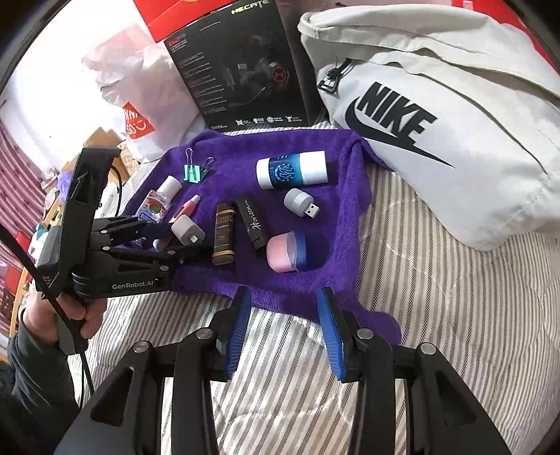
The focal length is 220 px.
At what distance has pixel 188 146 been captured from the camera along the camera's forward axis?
31.1cm

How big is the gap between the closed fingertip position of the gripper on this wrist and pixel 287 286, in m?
0.053

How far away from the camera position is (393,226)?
0.626ft

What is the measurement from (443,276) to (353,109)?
0.197 m

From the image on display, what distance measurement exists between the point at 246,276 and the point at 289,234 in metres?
0.056

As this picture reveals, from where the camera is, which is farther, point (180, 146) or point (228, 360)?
point (180, 146)

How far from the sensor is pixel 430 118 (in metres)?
0.123

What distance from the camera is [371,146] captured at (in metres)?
0.209

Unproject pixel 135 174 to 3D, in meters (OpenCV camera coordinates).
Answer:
(-0.365, -0.156, 0.421)

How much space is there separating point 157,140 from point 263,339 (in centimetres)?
40.9

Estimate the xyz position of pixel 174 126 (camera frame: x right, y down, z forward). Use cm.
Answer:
(-21.6, -21.9, 34.3)

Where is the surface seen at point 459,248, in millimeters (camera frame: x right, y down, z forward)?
(170, 10, 159)

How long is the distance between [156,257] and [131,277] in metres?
0.035

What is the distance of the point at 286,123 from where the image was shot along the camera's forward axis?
0.324 meters

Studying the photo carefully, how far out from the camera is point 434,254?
0.165 metres

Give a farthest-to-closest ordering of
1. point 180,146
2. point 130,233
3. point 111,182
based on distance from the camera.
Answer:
point 111,182, point 180,146, point 130,233

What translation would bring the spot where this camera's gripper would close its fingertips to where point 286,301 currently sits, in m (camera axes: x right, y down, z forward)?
(0.000, 0.008, 0.018)

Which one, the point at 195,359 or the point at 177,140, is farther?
the point at 177,140

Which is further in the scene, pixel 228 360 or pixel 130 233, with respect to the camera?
pixel 130 233

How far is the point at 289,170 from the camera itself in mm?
216

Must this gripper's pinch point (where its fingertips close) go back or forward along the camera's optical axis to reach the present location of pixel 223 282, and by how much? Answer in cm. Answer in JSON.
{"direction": "forward", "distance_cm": 3.2}

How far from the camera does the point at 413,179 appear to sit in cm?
17.9

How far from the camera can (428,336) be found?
0.131 metres

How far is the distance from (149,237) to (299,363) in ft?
0.669

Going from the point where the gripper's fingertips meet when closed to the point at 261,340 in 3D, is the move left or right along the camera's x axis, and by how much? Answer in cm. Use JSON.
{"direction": "left", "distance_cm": 2.1}

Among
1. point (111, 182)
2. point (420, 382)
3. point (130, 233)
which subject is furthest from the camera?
point (111, 182)

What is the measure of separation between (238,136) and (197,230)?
154mm
